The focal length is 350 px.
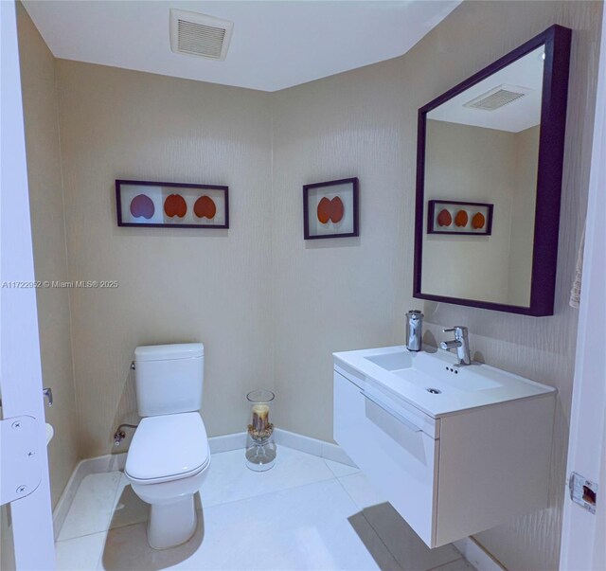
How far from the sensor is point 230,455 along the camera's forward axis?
2.31 m

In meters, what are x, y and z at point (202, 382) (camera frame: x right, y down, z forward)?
(-0.60, 0.58, 2.07)

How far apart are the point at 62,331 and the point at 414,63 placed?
7.54 feet

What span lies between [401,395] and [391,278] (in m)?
0.86

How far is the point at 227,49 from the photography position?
5.85 feet

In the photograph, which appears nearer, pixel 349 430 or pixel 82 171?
pixel 349 430

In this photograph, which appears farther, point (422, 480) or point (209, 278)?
point (209, 278)

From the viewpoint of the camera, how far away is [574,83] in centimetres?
109

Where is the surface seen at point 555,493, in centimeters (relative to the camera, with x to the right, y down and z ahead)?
(86, 71, 118)

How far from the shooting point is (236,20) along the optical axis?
1.57m

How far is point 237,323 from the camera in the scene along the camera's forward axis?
231 cm

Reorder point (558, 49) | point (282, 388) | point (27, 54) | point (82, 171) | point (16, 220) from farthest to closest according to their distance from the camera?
point (282, 388) → point (82, 171) → point (27, 54) → point (558, 49) → point (16, 220)

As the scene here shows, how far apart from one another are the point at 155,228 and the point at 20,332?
1.78 metres

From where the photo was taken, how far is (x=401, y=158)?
5.98 ft

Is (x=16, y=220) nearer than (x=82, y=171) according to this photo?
Yes

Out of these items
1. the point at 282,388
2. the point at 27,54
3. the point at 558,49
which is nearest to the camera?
the point at 558,49

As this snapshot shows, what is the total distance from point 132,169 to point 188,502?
1.81 metres

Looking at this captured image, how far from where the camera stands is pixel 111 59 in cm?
188

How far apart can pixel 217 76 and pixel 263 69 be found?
0.30 metres

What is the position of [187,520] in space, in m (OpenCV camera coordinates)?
(-0.54, 1.10, 1.63)

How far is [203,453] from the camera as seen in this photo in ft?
5.18

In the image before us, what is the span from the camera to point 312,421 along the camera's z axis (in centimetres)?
227

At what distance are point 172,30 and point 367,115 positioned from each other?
105 centimetres
